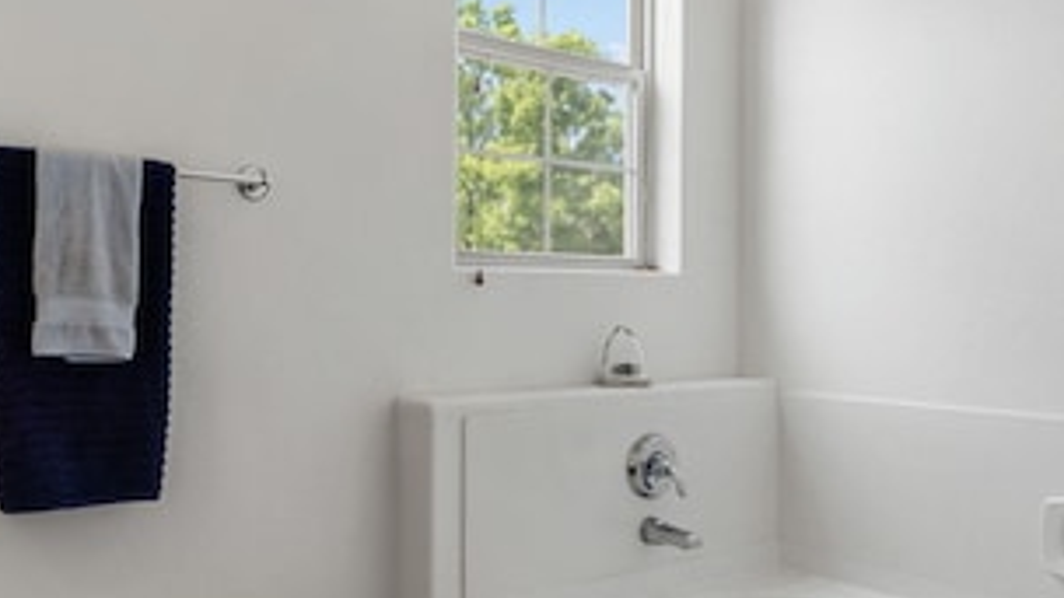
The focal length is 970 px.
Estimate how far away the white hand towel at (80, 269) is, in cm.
163.4
